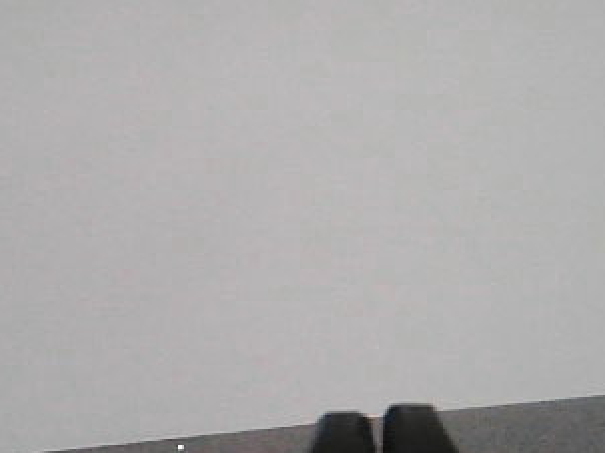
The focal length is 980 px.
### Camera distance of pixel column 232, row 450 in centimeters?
Roughly 60.7 centimetres

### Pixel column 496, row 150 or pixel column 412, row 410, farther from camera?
Pixel column 496, row 150

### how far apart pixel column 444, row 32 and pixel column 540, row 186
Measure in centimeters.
Roughly 11.8 centimetres

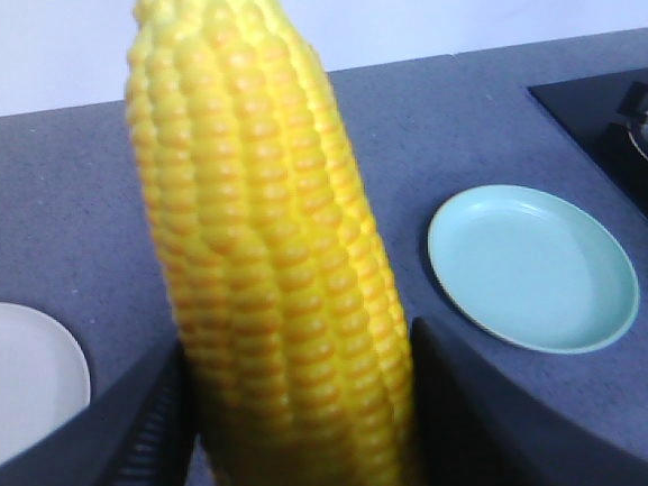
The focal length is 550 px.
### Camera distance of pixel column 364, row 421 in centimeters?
Roughly 9.9 centimetres

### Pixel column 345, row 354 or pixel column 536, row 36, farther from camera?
Pixel column 536, row 36

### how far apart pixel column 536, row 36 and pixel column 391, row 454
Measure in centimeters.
Roughly 87.9 centimetres

